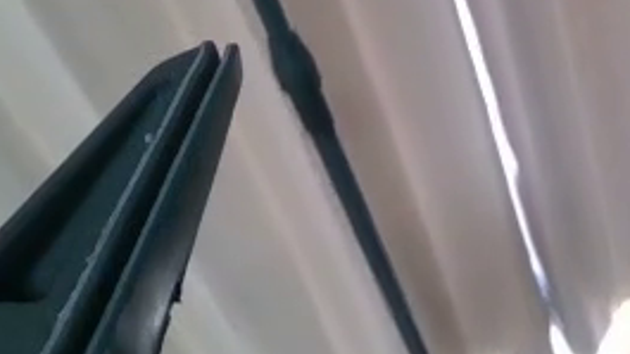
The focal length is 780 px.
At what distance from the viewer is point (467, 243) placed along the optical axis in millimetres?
1086

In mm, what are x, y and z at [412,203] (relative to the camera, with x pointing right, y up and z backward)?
(134, -33, -1062)

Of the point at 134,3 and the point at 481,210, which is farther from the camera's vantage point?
the point at 481,210

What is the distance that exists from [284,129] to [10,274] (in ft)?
2.581

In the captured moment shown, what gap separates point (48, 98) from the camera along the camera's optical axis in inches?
33.21

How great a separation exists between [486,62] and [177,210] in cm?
74.5

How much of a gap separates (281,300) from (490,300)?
306mm

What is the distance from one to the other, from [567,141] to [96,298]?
91.8 cm

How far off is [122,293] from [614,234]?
1.113 m

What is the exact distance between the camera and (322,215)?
0.988 metres

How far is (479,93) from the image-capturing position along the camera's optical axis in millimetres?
864

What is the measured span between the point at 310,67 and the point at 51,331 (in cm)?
55.1

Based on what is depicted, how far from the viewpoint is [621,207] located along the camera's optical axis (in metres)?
1.076

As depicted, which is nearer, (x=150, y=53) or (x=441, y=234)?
(x=150, y=53)

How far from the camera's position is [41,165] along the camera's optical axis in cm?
92.4

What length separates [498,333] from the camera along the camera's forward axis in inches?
48.01

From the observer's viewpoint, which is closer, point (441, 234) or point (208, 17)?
point (208, 17)

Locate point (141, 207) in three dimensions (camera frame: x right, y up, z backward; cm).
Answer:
(-2.5, -0.4, -12.4)

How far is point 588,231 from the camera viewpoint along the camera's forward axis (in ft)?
3.543

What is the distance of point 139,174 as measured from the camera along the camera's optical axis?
0.127 m

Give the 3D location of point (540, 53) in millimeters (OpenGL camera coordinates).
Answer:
(258, 142, -860)
